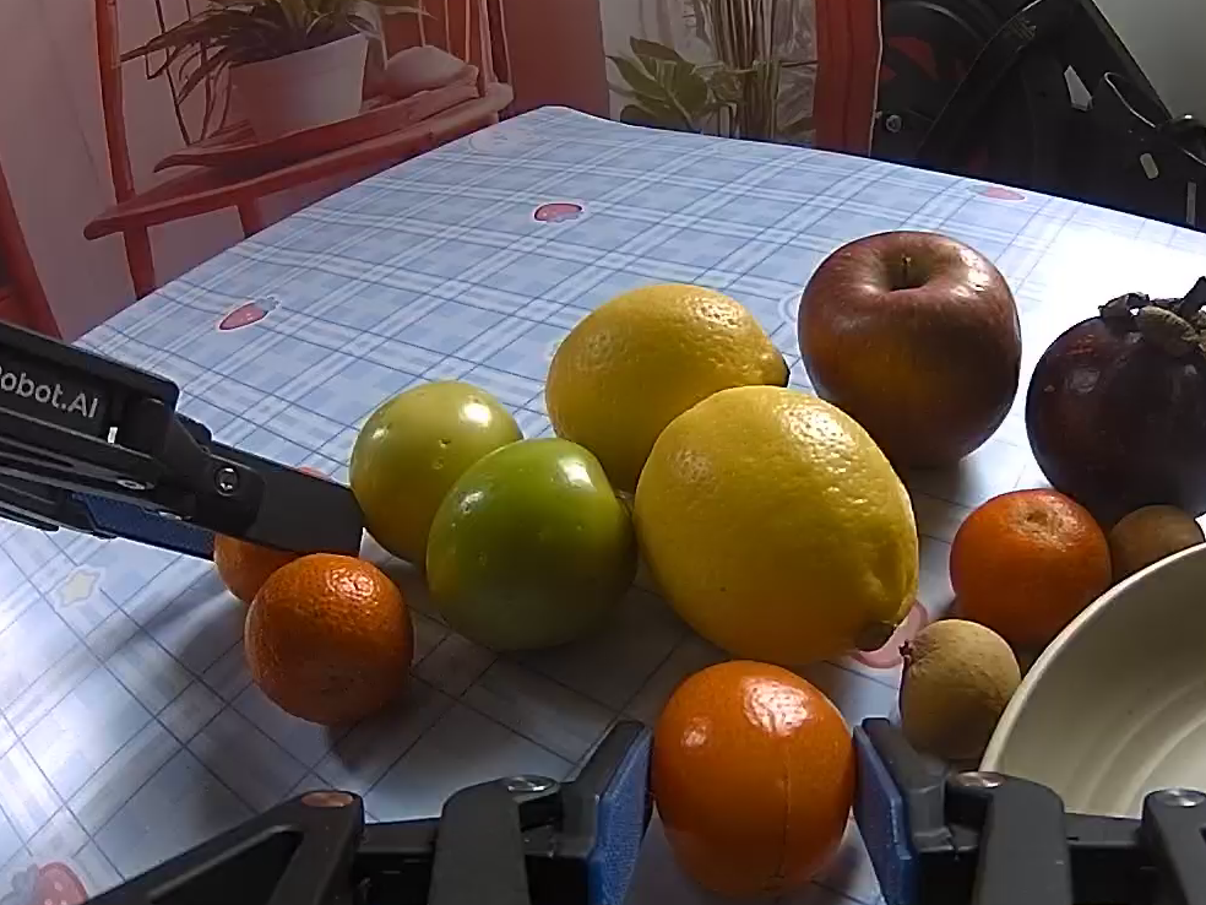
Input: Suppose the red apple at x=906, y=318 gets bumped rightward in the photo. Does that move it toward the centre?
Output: No.
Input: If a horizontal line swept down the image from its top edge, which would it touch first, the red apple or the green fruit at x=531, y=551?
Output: The red apple.
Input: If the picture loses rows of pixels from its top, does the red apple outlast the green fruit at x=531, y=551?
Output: No.
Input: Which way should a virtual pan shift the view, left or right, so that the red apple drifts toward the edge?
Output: Left.
